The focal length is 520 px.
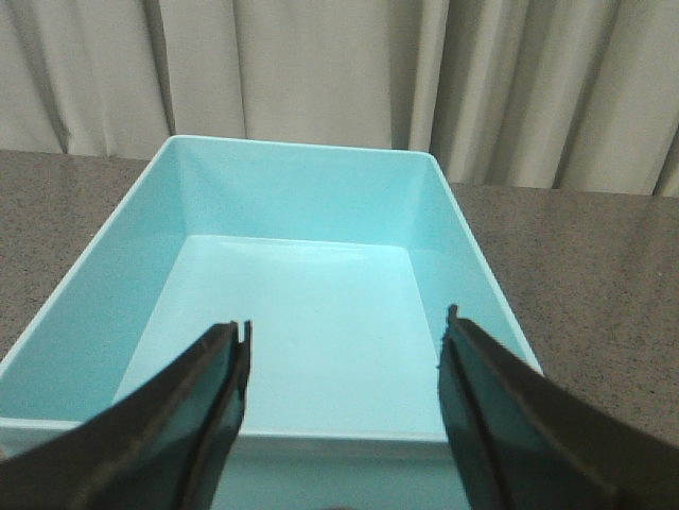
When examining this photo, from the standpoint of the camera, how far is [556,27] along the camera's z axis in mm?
620

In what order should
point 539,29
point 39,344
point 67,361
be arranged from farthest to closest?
point 539,29 → point 67,361 → point 39,344

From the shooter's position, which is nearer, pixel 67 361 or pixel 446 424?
pixel 446 424

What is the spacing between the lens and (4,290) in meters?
0.421

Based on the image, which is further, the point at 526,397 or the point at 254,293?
the point at 254,293

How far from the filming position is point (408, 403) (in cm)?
35.2

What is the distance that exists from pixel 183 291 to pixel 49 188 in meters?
0.257

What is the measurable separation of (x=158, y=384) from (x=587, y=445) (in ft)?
0.212

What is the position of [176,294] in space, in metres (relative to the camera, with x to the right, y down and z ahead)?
(-0.134, 0.052, 0.427)

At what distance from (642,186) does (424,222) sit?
40.3 centimetres

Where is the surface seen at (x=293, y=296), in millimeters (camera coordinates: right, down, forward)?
(-40, 55, 440)

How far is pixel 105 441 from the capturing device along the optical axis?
0.228 feet

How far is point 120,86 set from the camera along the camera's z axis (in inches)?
23.79

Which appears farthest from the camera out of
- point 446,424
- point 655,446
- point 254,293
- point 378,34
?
point 378,34

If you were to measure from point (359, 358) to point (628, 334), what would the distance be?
9.19 inches

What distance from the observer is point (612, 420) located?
74 mm

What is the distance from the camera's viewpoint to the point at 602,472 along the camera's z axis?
0.062 metres

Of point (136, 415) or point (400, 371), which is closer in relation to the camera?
point (136, 415)

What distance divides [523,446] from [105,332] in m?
0.294

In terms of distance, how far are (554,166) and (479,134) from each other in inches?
4.40

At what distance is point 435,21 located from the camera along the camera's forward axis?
595 millimetres

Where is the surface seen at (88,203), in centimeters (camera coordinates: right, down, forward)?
(-26.7, -3.0, 55.5)

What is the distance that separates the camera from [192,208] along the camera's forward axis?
491 millimetres
